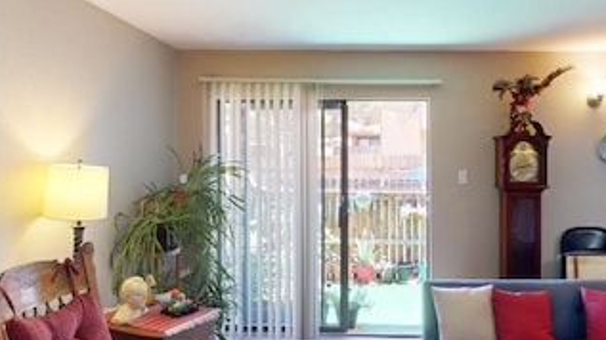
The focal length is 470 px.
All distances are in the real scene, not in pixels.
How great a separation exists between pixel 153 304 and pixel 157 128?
4.74ft

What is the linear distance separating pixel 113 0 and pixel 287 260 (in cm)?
226

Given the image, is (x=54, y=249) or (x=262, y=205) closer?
(x=54, y=249)

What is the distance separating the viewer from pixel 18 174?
2.44m

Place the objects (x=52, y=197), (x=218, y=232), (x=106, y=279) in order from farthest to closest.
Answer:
(x=218, y=232), (x=106, y=279), (x=52, y=197)

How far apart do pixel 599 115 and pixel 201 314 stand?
3428 mm

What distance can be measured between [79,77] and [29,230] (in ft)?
2.96

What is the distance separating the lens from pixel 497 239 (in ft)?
12.5

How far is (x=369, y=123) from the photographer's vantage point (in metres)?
4.07

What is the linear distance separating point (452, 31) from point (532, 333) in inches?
80.9

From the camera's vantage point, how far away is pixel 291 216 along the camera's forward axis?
13.1ft

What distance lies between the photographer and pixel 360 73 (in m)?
3.92

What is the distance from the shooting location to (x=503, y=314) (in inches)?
102

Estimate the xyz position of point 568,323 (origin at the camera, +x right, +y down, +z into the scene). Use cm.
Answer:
(162, 93, 267)

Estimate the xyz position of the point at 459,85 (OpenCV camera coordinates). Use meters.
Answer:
(1.36, -0.73, 3.84)

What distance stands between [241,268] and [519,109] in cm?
259

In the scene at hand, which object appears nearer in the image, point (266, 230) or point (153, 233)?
point (153, 233)

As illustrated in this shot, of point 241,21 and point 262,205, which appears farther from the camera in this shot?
point 262,205

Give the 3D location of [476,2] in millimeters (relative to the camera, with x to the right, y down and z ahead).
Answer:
(1032, -981, 2615)

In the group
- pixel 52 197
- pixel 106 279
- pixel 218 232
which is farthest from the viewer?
pixel 218 232

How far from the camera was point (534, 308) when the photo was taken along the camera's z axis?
2575mm

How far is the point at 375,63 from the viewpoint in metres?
3.91

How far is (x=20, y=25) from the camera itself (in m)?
2.45
